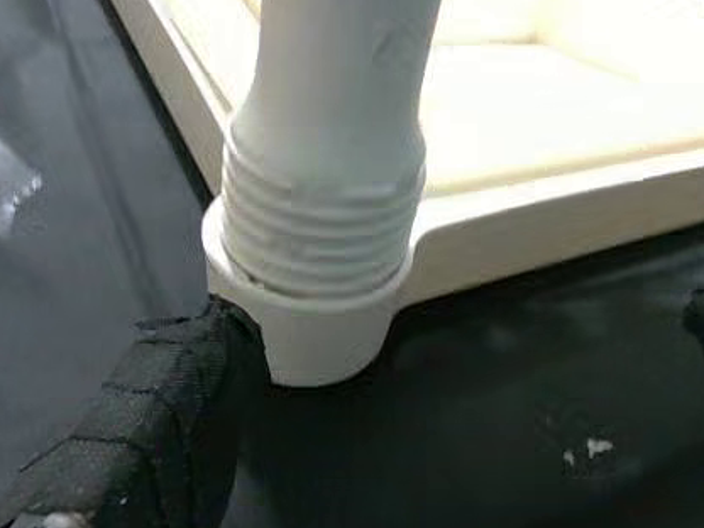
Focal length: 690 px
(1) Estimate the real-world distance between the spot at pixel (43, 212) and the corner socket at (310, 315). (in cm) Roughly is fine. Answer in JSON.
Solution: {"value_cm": 10}
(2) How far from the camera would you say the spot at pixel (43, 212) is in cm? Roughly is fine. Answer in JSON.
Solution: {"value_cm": 22}
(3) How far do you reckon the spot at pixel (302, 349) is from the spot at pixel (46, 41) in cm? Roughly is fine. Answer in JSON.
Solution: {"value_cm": 19}
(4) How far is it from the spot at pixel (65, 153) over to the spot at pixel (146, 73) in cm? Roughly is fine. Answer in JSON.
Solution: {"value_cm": 6}
